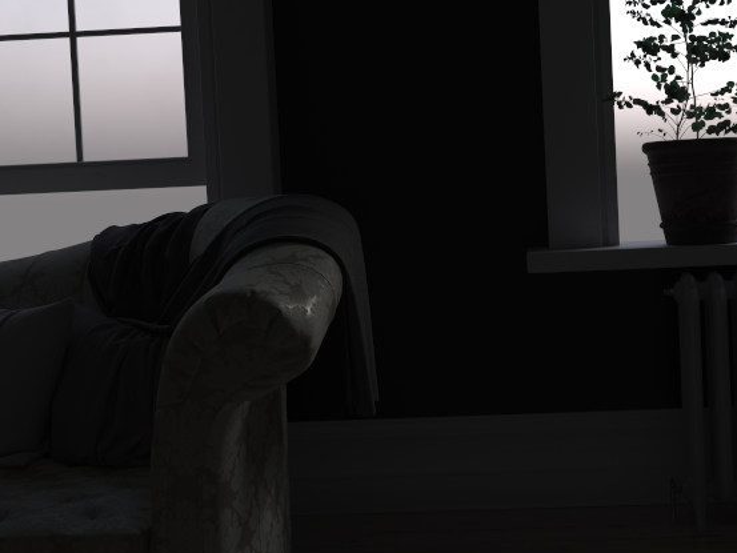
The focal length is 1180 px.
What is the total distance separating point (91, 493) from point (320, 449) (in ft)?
4.72

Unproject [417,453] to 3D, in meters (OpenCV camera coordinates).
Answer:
(0.18, 0.62, 4.20)

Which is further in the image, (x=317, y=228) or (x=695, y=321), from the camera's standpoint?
(x=695, y=321)

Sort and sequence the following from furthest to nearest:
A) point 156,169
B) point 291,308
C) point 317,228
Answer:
1. point 156,169
2. point 317,228
3. point 291,308

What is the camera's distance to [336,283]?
9.11 ft

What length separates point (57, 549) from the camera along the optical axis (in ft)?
8.70

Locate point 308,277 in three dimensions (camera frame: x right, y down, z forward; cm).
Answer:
(-13, 0, 269)

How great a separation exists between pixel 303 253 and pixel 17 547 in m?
0.89

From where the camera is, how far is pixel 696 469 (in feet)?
12.2

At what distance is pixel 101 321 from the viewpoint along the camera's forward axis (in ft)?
11.1

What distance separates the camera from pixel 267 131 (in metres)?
4.06

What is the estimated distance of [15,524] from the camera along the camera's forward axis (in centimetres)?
272

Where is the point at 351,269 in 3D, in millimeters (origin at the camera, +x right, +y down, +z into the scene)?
(-41, -17, 2902)

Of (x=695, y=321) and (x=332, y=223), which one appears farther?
(x=695, y=321)

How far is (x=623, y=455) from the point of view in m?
4.10

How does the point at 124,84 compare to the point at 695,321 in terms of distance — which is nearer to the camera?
the point at 695,321

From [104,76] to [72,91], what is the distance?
0.41 feet

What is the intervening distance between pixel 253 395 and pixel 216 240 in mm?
786

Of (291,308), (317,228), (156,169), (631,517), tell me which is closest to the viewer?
(291,308)

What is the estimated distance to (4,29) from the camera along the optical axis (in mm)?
4284

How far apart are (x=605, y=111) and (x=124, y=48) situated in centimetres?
170

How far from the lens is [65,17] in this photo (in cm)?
425

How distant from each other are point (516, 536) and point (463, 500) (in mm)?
379
